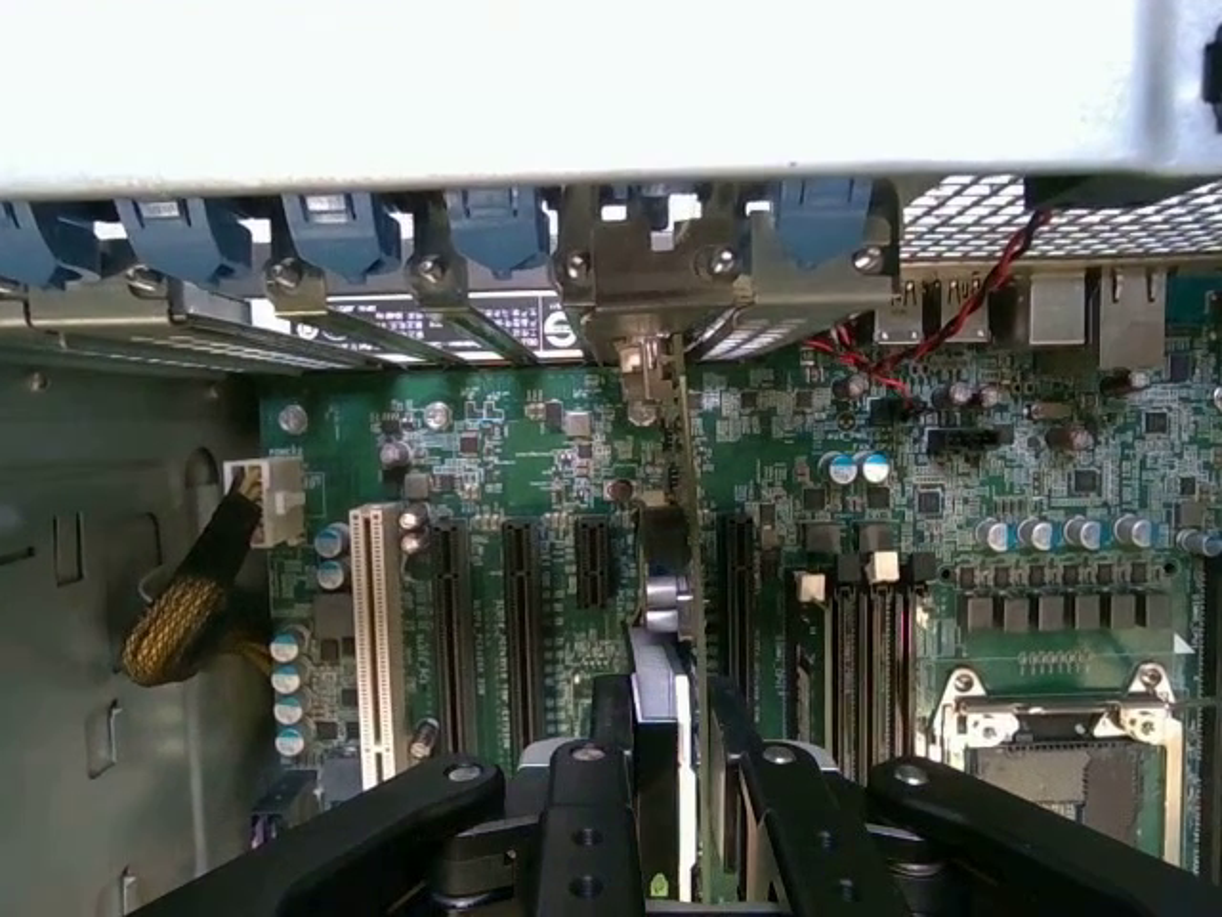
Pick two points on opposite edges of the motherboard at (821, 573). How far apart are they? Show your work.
Real size ≈ 27.6 cm
Endpoints: (270, 573), (1209, 573)
Size in pixels = 1209 − 270 = 939 px
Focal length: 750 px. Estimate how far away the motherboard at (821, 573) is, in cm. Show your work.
Depth = focal length × real size / size in pixels = 750 × 27.6 / 939 = 22.0 cm
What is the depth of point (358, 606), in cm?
20.8
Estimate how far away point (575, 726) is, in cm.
22.0
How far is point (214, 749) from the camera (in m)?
0.200
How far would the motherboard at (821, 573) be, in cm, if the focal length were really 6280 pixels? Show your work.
Depth = focal length × real size / size in pixels = 6280 × 27.6 / 939 = 184.6 cm
